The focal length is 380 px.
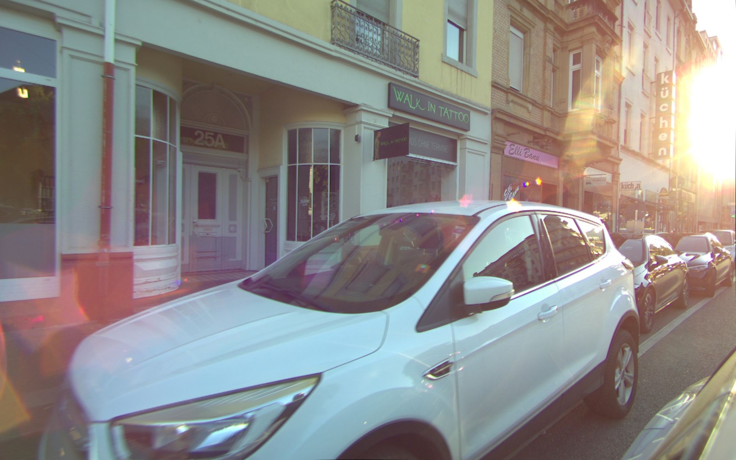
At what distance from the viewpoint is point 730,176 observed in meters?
47.0

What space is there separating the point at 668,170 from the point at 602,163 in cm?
1259

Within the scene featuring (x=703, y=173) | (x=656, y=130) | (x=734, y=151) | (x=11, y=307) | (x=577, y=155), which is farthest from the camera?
(x=734, y=151)

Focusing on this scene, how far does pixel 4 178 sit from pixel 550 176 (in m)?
15.1

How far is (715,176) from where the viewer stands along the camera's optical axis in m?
38.5

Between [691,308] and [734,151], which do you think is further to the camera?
[734,151]

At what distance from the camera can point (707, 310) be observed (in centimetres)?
688

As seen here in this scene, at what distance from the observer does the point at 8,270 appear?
449cm

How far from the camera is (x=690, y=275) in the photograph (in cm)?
747

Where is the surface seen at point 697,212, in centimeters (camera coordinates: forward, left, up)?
(3264, -2869, 108)

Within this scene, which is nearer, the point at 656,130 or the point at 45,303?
the point at 45,303

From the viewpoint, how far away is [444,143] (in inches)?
399

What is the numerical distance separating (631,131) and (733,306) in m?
15.6

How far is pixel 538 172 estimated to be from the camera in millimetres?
12610

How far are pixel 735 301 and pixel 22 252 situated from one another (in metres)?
12.3

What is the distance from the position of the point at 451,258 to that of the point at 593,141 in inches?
499

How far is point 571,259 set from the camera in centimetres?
313

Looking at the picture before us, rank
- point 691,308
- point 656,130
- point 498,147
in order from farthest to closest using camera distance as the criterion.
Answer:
point 656,130 > point 498,147 > point 691,308

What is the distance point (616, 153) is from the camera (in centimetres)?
1731

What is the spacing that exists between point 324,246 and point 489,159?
9.07 metres

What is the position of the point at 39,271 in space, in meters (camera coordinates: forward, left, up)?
(4.67, 3.97, -0.55)

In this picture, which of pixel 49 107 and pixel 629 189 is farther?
pixel 629 189

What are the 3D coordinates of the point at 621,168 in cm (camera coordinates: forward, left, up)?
(1823, -1238, 266)
